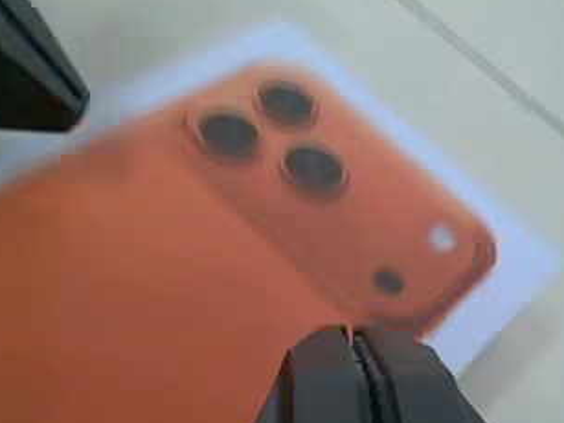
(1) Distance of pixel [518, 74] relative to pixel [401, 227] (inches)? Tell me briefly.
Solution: I get 5.0 in.
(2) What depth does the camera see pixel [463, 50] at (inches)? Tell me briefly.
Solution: Approximately 10.4 in.
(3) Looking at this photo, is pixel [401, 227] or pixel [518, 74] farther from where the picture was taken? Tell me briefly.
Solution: Pixel [518, 74], by depth.
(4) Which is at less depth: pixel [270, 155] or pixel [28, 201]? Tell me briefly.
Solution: I'd say pixel [28, 201].
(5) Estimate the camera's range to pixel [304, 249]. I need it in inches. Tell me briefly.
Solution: It's roughly 5.9 in from the lens.
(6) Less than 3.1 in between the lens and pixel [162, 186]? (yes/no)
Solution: no
